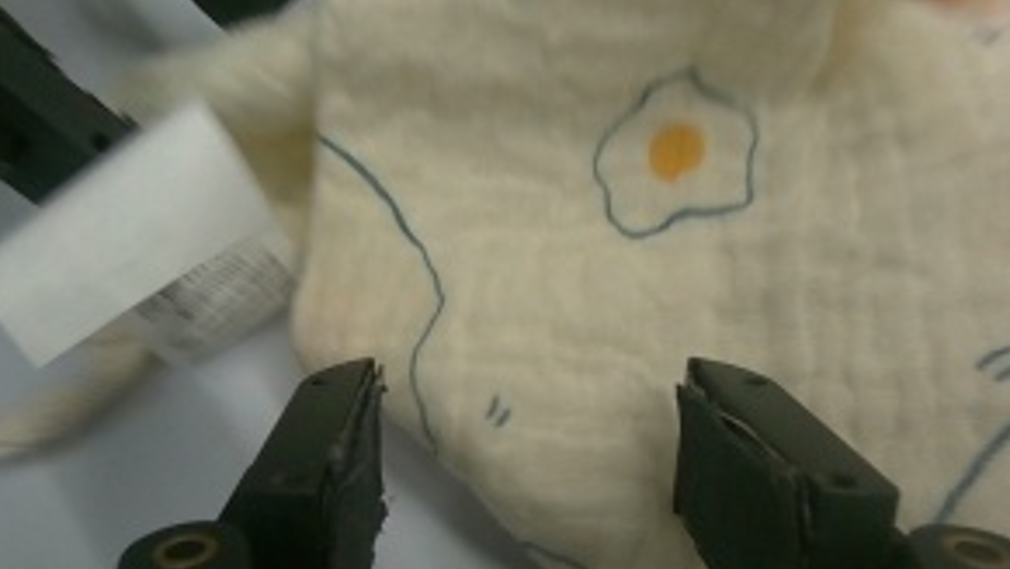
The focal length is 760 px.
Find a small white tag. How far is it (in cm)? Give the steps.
Pixel: (164, 206)
Endpoints: (84, 173), (148, 292)
Span in the image = √((148 - 84)² + (292 - 173)²) = 135 px
Physical span ≈ 2.0 cm
Depth = focal length · physical span / span in the image = 760 · 2.0 / 135 = 11.3 cm
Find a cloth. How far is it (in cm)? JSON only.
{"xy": [796, 168], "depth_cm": 12.0}
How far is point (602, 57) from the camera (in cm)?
11.9
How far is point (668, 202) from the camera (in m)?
0.12
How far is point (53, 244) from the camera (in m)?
0.11
